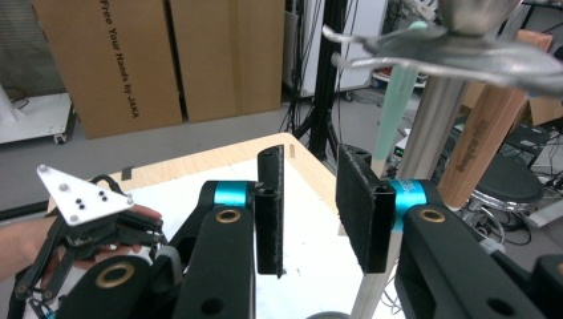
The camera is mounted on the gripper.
pixel (15, 197) depth = 1.5 m
pixel (146, 241) depth = 0.4 m
pixel (410, 108) depth = 2.5 m
pixel (128, 145) depth = 1.9 m
pixel (27, 197) depth = 1.5 m
